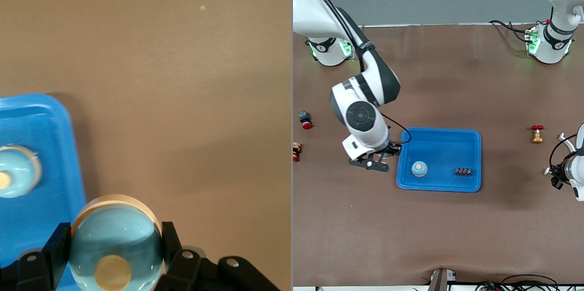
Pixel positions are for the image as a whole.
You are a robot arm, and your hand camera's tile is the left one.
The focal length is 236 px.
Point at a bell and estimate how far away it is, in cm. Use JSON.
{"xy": [116, 245], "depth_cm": 12.5}
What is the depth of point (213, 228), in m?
0.340
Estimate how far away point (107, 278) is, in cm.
12.1
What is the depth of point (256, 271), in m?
0.098
